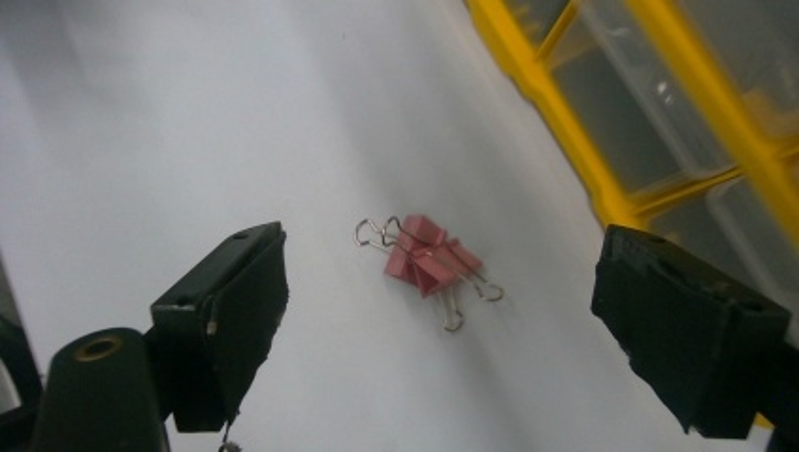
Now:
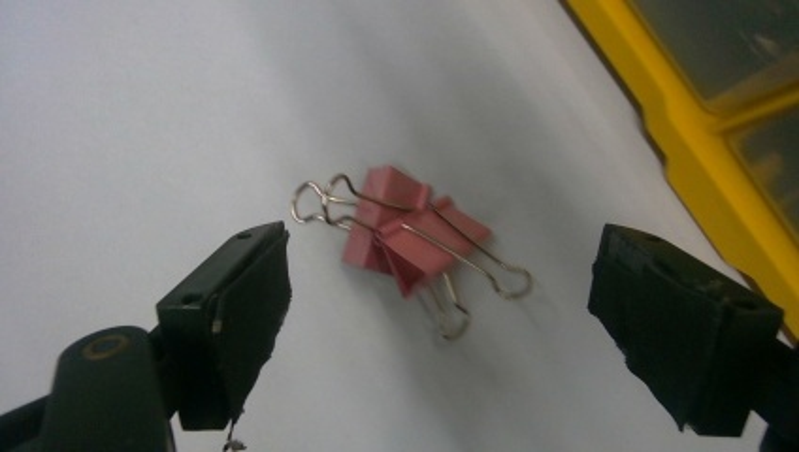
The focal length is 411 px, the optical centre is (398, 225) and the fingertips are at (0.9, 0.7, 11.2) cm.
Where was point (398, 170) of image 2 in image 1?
[426, 218]
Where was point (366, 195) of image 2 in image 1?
[406, 231]
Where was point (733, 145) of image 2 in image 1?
[645, 224]
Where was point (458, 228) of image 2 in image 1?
[462, 259]
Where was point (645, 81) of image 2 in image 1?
[591, 178]
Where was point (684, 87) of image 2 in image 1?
[614, 184]
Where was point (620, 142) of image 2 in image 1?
[575, 214]
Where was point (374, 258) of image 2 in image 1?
[405, 272]
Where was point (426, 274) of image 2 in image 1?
[440, 282]
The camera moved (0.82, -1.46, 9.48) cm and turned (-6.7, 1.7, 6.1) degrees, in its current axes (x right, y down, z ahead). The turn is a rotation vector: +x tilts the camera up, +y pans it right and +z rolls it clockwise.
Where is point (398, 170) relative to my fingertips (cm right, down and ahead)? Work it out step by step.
Same point in image 1: (426, 218)
Lens distortion: small, but the point shifts too little to triangulate reliably
Depth: about 18.3 cm
Right of the camera = (x - centre x) * depth / focal length = (398 - 398) * 18.3 / 411 = 0.0 cm
Down from the camera = (y - centre y) * depth / focal length = (170 - 225) * 18.3 / 411 = -2.4 cm
From the fingertips = (right, down, depth) - fingertips = (0.0, -2.4, 18.3) - (0.9, 0.7, 11.2) = (-0.9, -3.1, 7.1) cm
Is that point where the fingertips would close? no
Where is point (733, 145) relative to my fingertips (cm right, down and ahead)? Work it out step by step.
Same point in image 1: (645, 224)
Lens distortion: small
Corrected for the turn = (645, 224) rotated by (6.7, -1.7, -6.1) degrees = (627, 151)
Disparity in x = 627 - 733 = -106 px
Pixels from centre = 627 - 398 = 229 px
Depth = (focal length * move right - pixels from centre * move ahead) / disparity = (411 * 0.82 - 229 * 9.48) / (-106) = (337.02 - 2170.92) / (-106) = -1833.9 / (-106) = 17.3 cm
Right of the camera: about 14.3 cm
Down from the camera: about -3.4 cm
From the fingertips = (right, down, depth) - fingertips = (14.3, -3.4, 17.3) - (0.9, 0.7, 11.2) = (13.4, -4.1, 6.1) cm
Is that point where the fingertips would close? no
